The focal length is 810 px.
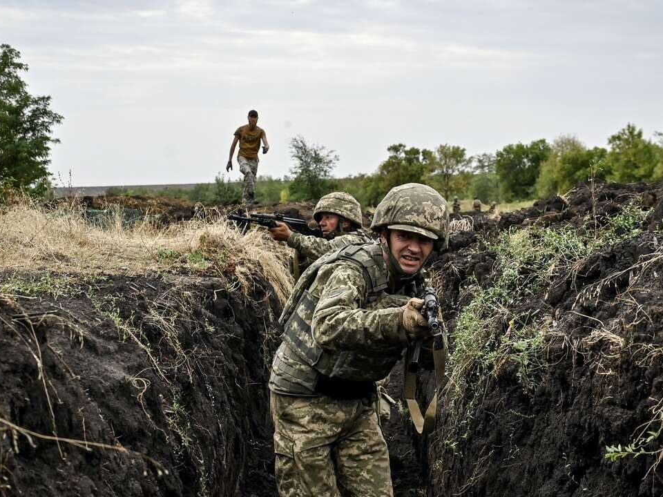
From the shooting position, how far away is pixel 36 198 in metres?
13.0

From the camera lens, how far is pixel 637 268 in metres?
5.13

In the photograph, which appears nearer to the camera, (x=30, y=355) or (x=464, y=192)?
(x=30, y=355)

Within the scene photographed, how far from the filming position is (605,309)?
192 inches

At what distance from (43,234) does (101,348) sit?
4.69 metres

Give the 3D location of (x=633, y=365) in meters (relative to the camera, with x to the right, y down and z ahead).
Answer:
(1.51, 0.59, 4.02)

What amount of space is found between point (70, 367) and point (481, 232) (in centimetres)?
713

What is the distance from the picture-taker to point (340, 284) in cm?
443

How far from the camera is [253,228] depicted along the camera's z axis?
1231 centimetres

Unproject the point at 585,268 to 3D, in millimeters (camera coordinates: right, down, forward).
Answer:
(1829, 146, 5779)

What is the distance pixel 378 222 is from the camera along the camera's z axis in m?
4.66

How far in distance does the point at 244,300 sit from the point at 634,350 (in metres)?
5.37

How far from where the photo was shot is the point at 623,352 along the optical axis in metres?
4.15

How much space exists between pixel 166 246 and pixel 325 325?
6149 millimetres

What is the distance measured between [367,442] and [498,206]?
26.7 metres

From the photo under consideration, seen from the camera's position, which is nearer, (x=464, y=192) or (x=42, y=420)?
(x=42, y=420)

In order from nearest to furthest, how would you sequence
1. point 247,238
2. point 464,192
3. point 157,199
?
1. point 247,238
2. point 157,199
3. point 464,192

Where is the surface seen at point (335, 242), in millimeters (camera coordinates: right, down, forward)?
(45, -58, 8049)

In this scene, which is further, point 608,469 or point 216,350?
point 216,350

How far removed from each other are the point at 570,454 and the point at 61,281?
3.82 metres

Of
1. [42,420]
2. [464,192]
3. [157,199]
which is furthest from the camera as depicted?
[464,192]

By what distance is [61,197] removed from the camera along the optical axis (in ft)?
45.9

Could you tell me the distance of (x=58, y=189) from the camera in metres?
15.5
